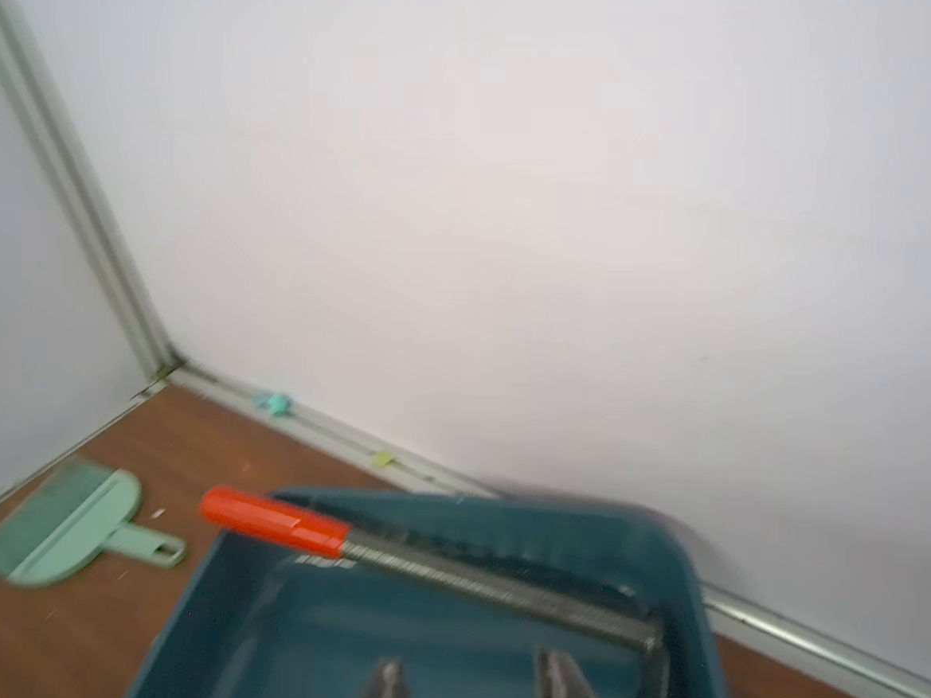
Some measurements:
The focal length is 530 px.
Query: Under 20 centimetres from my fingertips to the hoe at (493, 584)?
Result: no
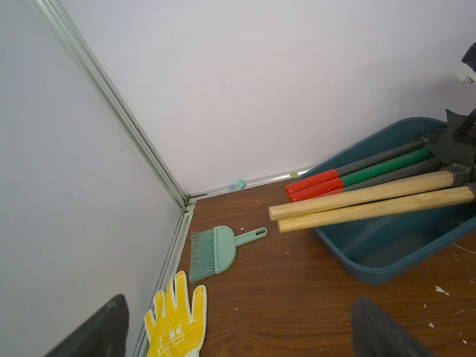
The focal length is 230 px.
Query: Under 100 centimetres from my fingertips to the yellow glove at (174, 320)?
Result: yes
